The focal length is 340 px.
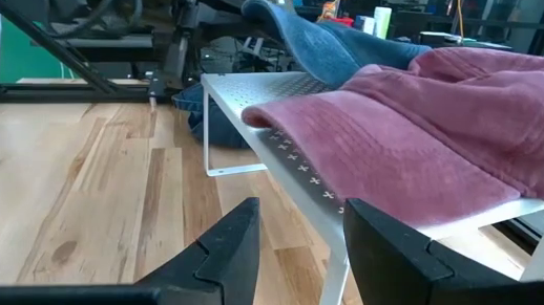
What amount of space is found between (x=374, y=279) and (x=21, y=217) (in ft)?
1.328

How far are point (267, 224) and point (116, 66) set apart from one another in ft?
2.792

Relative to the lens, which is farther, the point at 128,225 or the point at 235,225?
the point at 128,225

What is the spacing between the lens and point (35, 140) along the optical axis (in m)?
0.525

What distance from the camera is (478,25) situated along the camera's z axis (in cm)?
403.7

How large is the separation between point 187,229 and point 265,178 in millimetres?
143

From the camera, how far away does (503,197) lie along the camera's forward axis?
0.543 feet

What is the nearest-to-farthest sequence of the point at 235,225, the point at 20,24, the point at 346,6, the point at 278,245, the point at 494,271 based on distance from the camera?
the point at 494,271, the point at 235,225, the point at 278,245, the point at 20,24, the point at 346,6

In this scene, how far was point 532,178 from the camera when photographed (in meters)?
0.171

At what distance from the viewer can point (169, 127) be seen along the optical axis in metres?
0.609

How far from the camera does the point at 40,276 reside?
29.2 centimetres

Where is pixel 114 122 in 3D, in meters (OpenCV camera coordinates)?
(-0.282, -0.055, 0.612)

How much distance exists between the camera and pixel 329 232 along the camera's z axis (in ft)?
0.493

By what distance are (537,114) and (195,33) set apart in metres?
0.310

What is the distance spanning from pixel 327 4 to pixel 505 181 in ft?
8.682

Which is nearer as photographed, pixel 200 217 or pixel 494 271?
pixel 494 271

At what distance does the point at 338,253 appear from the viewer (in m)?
0.146

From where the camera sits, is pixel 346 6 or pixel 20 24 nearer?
pixel 20 24

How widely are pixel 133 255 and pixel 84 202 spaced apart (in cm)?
11.5

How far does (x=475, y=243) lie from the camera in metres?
0.369

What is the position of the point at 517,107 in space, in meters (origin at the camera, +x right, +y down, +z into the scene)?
(0.128, -0.024, 0.176)

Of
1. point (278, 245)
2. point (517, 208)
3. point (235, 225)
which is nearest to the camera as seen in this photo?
point (235, 225)

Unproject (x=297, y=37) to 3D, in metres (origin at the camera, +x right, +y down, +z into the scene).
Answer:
(0.023, -0.102, 0.302)
